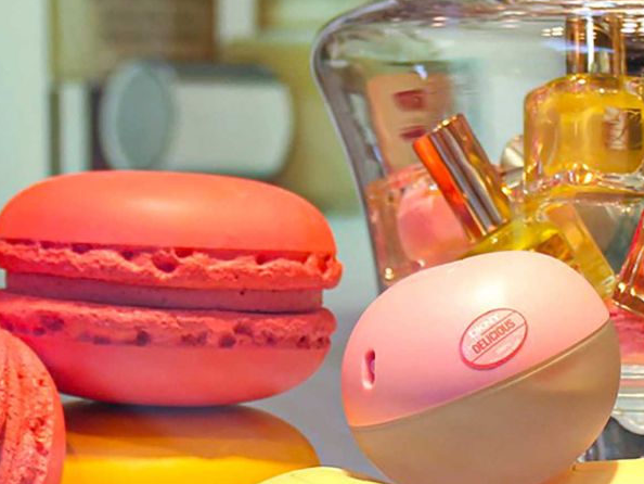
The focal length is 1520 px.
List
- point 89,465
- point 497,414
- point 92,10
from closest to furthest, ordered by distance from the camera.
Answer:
point 497,414
point 89,465
point 92,10

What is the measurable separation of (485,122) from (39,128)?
1.02ft

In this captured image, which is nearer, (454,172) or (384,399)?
(384,399)

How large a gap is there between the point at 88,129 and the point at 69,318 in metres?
0.32

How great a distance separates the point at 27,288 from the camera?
47cm

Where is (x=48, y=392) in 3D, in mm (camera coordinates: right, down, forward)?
(-80, 44, 440)

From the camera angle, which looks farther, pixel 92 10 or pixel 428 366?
pixel 92 10

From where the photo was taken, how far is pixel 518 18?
0.51m

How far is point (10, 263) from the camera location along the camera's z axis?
473 mm

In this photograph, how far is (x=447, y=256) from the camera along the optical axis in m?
0.50

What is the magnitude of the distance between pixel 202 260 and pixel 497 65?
132 mm

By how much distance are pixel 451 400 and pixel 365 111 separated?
7.6 inches

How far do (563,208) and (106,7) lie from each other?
14.2 inches

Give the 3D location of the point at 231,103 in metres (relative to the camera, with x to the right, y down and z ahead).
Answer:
(-0.05, -0.07, 0.77)

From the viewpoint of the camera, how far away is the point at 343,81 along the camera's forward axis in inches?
21.9

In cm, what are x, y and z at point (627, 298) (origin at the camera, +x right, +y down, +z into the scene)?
(9, 2, 46)

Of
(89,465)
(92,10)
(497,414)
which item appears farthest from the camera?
(92,10)

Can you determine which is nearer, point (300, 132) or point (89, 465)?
point (89, 465)

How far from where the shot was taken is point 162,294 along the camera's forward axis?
456 mm

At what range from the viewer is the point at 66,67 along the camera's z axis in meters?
0.76

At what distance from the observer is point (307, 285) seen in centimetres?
47

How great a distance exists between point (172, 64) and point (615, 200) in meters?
0.35

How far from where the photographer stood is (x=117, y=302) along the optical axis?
456 millimetres
